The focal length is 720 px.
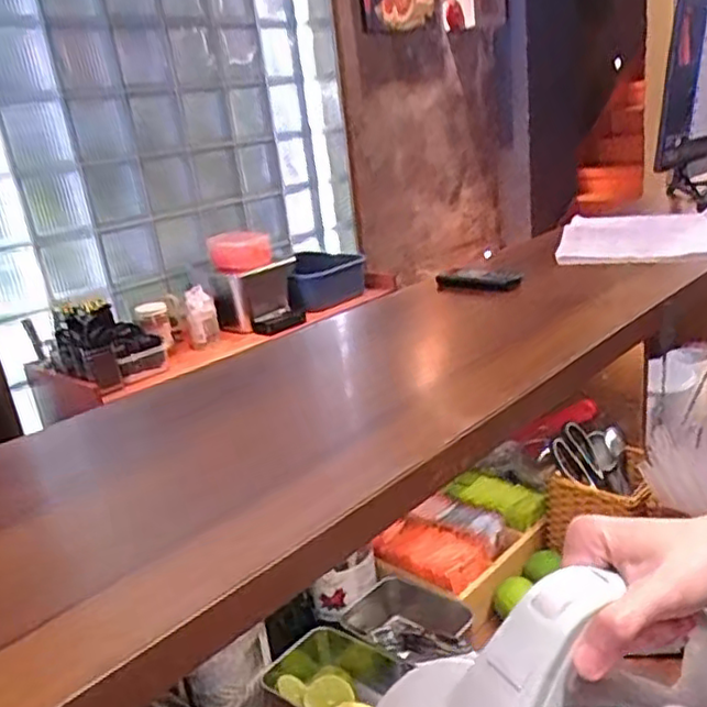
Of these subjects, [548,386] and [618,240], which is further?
[618,240]

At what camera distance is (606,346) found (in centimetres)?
74.2

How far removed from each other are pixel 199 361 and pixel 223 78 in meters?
0.963

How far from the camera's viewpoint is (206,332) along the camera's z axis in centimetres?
215.2

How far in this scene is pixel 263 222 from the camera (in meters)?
2.351

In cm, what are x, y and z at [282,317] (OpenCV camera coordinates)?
(-22.0, -11.1, 225.9)

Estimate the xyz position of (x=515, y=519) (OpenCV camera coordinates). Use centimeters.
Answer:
(20.5, 21.1, 89.4)

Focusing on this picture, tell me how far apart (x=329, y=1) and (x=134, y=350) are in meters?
1.346

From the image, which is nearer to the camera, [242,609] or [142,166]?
[242,609]

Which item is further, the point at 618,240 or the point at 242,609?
the point at 618,240

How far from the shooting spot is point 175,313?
7.108 feet

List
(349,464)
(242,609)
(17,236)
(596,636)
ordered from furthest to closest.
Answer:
1. (17,236)
2. (349,464)
3. (242,609)
4. (596,636)

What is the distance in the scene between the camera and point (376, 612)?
0.830m

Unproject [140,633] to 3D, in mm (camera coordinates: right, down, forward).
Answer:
(-118, 156, 399)

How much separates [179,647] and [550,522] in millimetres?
590

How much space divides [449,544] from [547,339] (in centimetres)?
28.4

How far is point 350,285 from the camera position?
2480mm

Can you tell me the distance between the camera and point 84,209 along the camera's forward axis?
220.0 centimetres

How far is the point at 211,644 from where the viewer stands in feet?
1.383

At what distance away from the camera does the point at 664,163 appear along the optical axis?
133.2 cm

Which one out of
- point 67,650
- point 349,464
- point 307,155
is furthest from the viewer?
point 307,155

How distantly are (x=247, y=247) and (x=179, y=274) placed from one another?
243 millimetres

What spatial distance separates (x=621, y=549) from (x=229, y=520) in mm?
266
